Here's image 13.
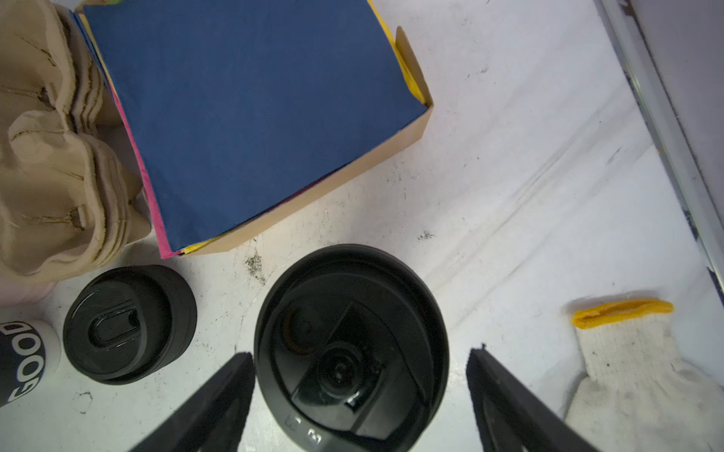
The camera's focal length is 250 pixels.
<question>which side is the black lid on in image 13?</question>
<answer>left</answer>
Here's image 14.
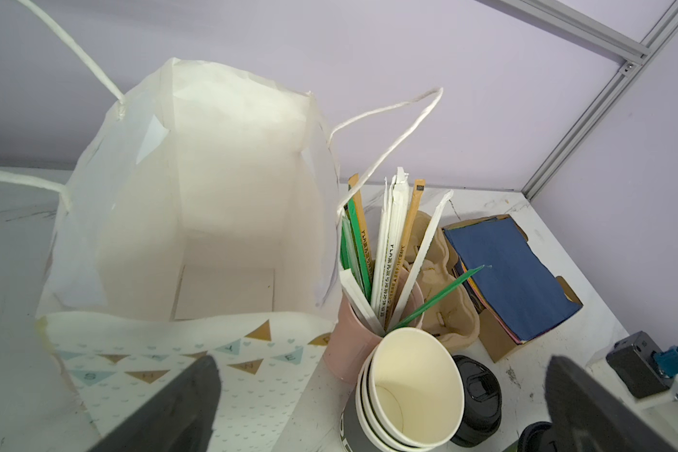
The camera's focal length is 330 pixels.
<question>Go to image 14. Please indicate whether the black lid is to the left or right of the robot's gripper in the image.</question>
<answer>right</answer>
